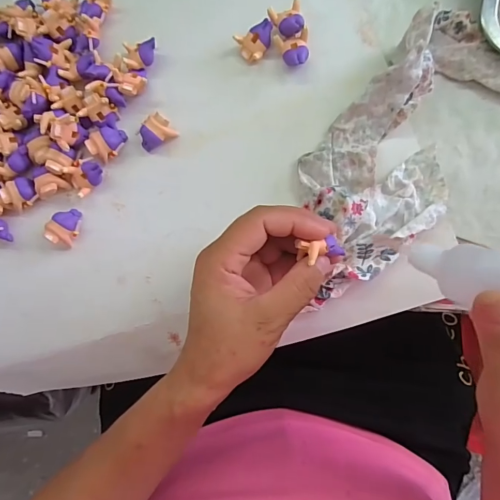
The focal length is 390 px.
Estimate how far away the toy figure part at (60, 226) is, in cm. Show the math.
Edge pixels: (65, 211), (65, 248)
True size ≈ 3.0 cm
Apparent size = 248 - 211 = 37 px
Depth = focal length · true size / apparent size = 390 · 3.0 / 37 = 31.6 cm
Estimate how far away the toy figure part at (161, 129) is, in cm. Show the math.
Edge pixels: (143, 148), (175, 130)
True size ≈ 3.0 cm
Apparent size = √((175 - 143)² + (148 - 130)²) = 37 px
Depth = focal length · true size / apparent size = 390 · 3.0 / 37 = 31.6 cm
